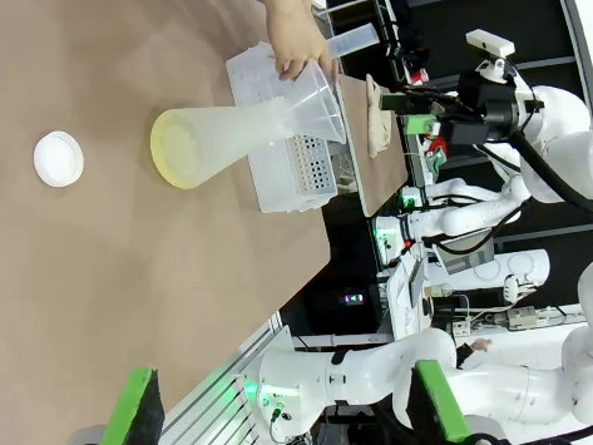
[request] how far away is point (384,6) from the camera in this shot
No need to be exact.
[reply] I'd say 398 centimetres.
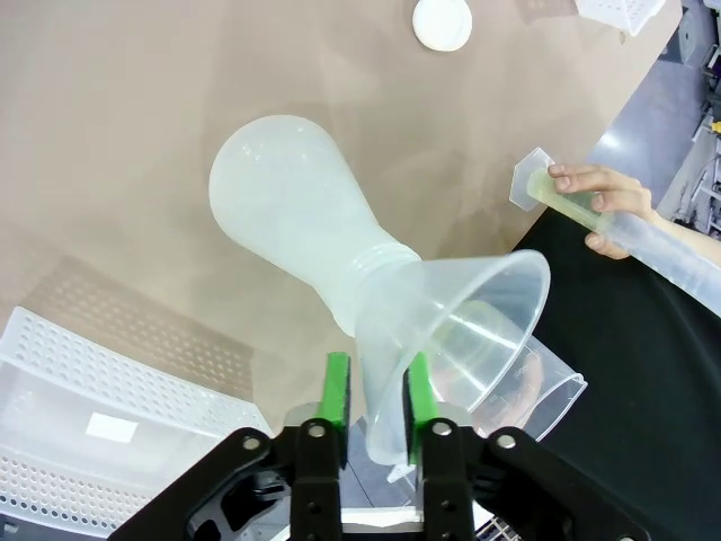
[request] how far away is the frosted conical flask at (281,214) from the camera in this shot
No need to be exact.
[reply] I'd say 22 centimetres.
